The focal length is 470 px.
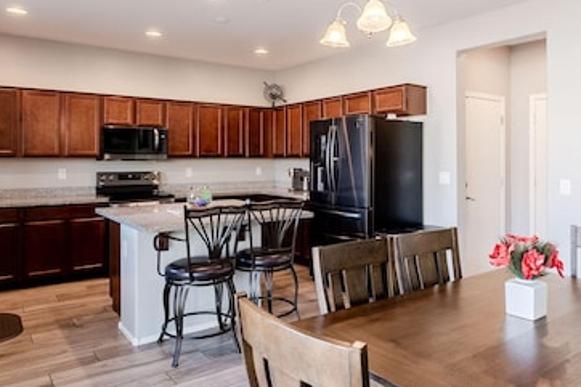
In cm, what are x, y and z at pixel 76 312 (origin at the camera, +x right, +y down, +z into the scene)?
(-184, 101, 425)

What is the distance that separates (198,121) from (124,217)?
9.62ft

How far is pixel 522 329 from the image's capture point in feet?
5.49

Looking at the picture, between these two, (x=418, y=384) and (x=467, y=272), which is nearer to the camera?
(x=418, y=384)

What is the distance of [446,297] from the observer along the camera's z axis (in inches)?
80.7

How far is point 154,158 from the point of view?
5970 mm

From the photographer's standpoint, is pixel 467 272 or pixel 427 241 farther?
pixel 467 272

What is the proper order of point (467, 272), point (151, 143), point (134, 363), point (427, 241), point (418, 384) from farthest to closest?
1. point (151, 143)
2. point (467, 272)
3. point (134, 363)
4. point (427, 241)
5. point (418, 384)

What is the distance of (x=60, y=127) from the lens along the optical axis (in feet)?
17.9

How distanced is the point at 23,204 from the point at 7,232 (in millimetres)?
299

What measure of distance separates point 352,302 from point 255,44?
4.20m

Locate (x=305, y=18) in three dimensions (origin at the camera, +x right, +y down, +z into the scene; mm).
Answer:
(154, -1713, 4459)

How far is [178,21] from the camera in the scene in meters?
4.63

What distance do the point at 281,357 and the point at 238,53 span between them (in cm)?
543

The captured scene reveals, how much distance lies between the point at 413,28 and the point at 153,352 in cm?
383

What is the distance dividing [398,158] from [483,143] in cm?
112

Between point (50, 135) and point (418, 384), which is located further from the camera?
point (50, 135)

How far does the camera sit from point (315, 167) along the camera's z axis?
17.4 ft

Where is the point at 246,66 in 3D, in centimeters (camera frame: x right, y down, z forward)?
(-64, -189, 686)

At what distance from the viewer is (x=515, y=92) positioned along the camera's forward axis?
5.24m

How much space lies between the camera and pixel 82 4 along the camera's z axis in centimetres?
412

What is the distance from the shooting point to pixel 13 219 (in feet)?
16.1

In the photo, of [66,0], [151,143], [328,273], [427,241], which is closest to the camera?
[328,273]
